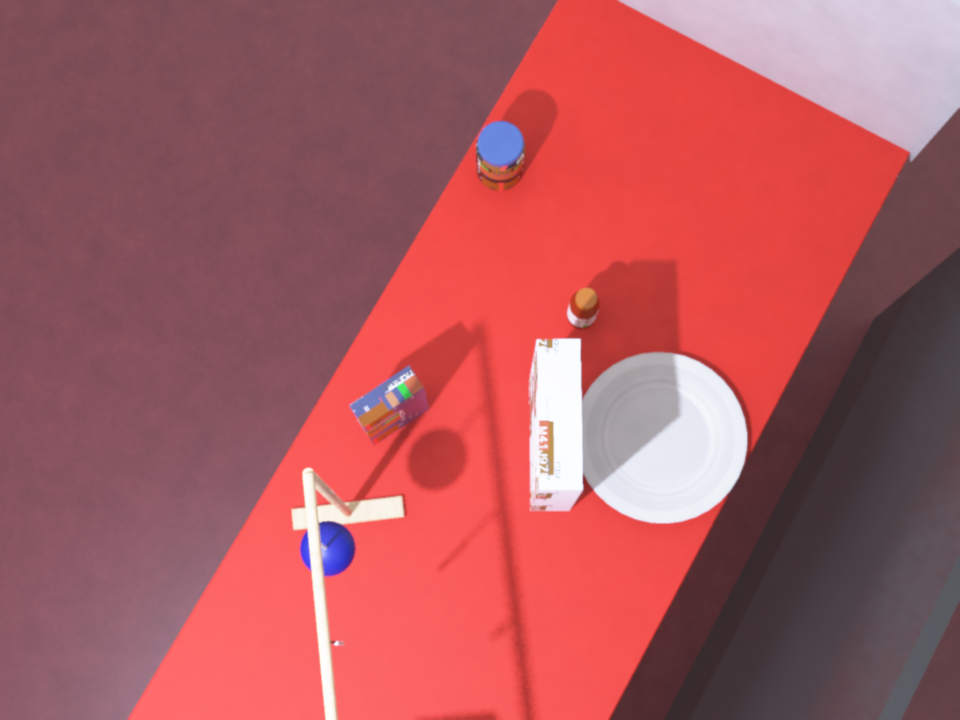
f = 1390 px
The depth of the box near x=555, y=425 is 175 cm.
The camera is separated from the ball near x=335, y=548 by 164 cm.
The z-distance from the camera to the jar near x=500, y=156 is 199 cm.
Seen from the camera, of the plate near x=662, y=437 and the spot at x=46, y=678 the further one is the spot at x=46, y=678.
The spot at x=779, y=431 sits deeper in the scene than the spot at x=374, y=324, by 77 cm.
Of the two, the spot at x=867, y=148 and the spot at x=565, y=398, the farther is the spot at x=867, y=148.
